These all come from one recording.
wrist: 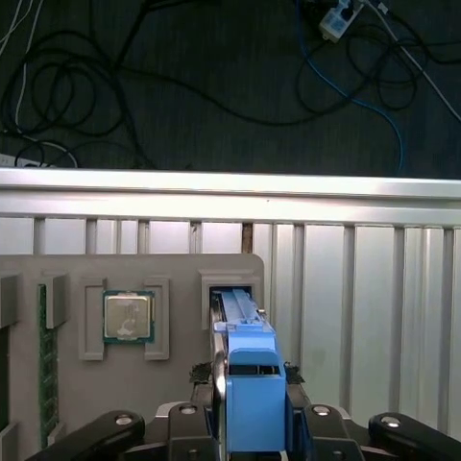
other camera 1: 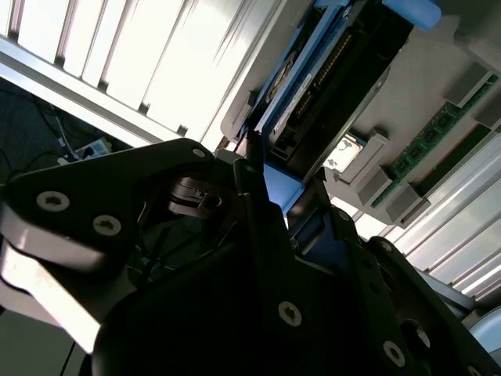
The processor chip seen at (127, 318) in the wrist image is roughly 1.4 inches across.
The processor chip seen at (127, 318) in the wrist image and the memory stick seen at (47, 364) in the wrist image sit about 2.5 inches from each other.
